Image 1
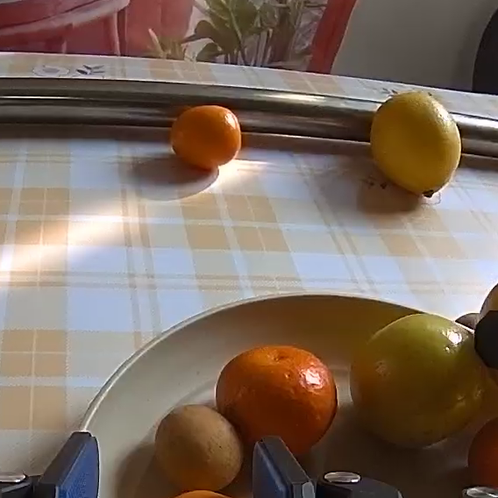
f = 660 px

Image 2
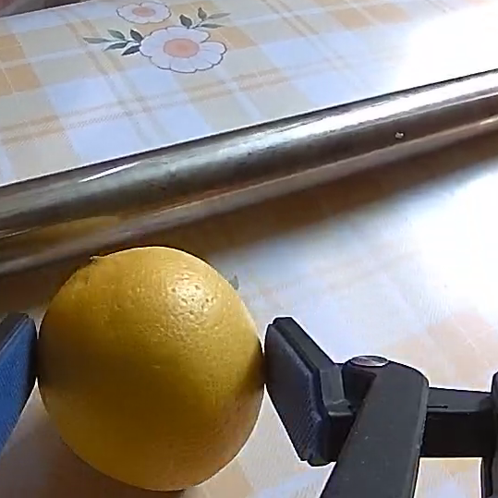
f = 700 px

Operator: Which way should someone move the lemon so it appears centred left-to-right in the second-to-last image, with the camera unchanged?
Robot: left
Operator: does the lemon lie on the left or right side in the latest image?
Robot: left
